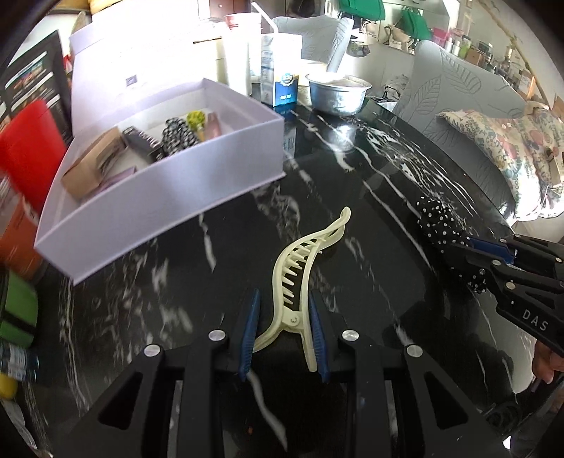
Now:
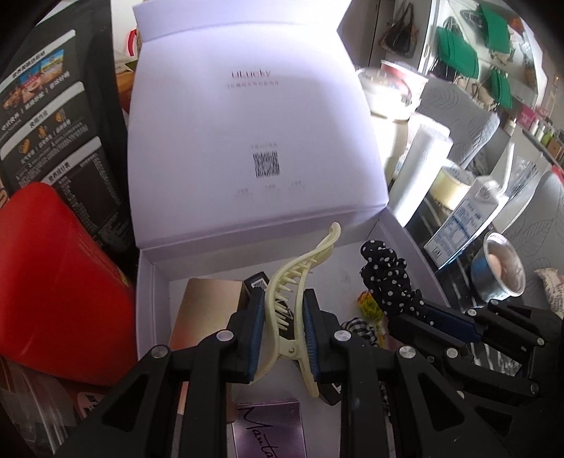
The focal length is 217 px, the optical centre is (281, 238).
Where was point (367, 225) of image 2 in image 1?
[198, 93]
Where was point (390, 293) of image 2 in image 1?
moved
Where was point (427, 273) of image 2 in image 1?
[222, 87]
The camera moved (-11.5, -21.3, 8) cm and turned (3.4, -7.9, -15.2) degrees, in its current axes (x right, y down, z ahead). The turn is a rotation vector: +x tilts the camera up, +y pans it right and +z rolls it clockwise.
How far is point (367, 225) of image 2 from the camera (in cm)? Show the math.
Same point in image 1: (198, 93)
Lens distortion: too large to triangulate
Estimated depth ~ 20.3 cm
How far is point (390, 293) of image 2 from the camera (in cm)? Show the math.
Same point in image 1: it moved, so can't triangulate
Estimated depth ~ 12.1 cm
